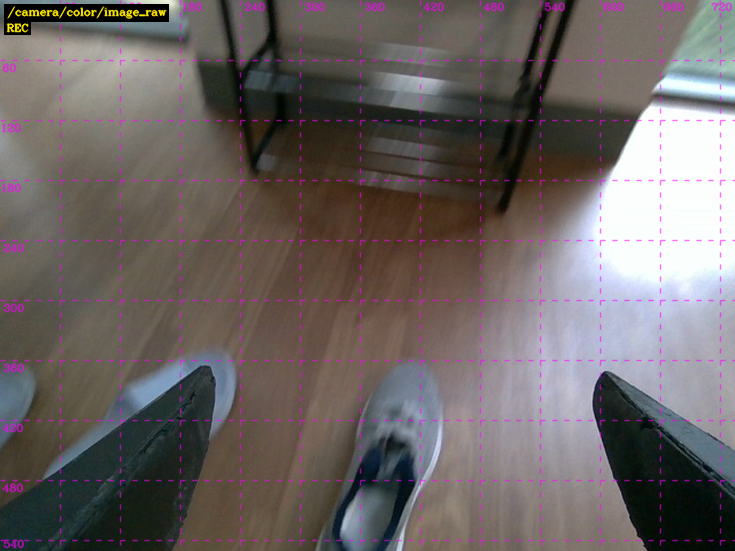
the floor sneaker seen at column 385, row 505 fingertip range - 401 mm
